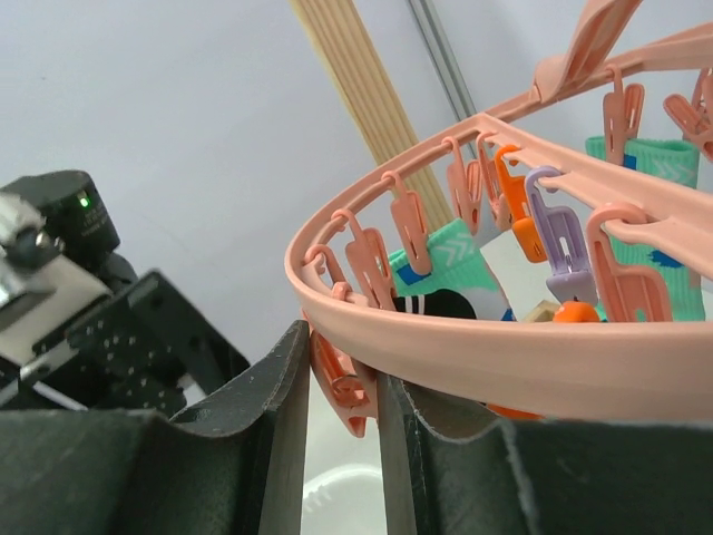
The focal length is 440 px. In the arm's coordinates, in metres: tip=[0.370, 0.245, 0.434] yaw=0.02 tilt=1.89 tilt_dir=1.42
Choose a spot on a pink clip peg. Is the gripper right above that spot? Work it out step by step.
Pink clip peg: at (414, 247)
Where the gripper would land: (345, 330)
Gap right in the image ≈ 0.028 m
Gap up in the image ≈ 0.065 m
Image right, in the arm's axes = (cos(yaw), sin(yaw)) = (cos(0.02), sin(0.02)) = (1.000, 0.020)
Image up, in the arm's axes = (-sin(yaw), cos(yaw)) = (-0.020, 1.000)
Move = gap right * image right + gap up * image up = 0.028 * (1.000, 0.020) + 0.065 * (-0.020, 1.000) = (0.027, 0.066) m
New position = tip + move = (0.370, 0.245) + (0.027, 0.066) = (0.397, 0.311) m
Distance to move = sqrt(0.027^2 + 0.066^2) = 0.071 m
Lined up (within 0.02 m)? 0.071 >= 0.02, so no
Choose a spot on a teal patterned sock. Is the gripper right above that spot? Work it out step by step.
Teal patterned sock: at (461, 268)
Where the gripper would land: (345, 330)
Gap right in the image ≈ 0.044 m
Gap up in the image ≈ 0.059 m
Image right, in the arm's axes = (cos(yaw), sin(yaw)) = (cos(0.02), sin(0.02)) = (1.000, 0.020)
Image up, in the arm's axes = (-sin(yaw), cos(yaw)) = (-0.020, 1.000)
Move = gap right * image right + gap up * image up = 0.044 * (1.000, 0.020) + 0.059 * (-0.020, 1.000) = (0.043, 0.060) m
New position = tip + move = (0.370, 0.245) + (0.043, 0.060) = (0.413, 0.305) m
Distance to move = sqrt(0.043^2 + 0.060^2) = 0.074 m
Lined up (within 0.02 m)? 0.074 >= 0.02, so no
